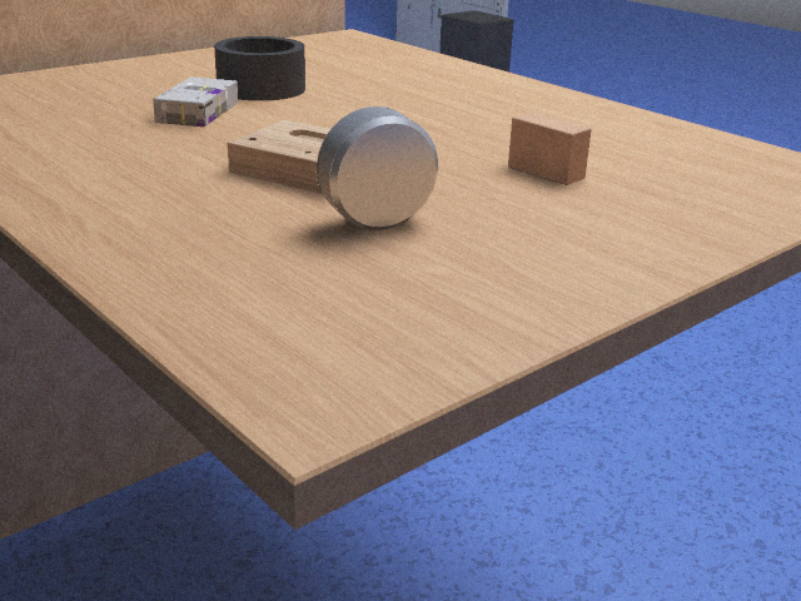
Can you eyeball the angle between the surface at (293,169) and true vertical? approximately 0°
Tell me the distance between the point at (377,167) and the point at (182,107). approximately 32 centimeters
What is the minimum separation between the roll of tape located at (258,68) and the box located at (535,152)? approximately 30 centimeters
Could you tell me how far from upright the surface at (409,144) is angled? approximately 0°
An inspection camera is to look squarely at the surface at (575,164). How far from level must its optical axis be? approximately 1°
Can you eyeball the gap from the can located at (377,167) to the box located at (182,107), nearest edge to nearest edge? approximately 26 centimeters
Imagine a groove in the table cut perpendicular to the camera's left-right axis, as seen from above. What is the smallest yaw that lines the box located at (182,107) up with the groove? approximately 11°
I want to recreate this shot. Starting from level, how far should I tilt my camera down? approximately 27°
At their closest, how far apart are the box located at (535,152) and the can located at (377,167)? approximately 13 centimeters
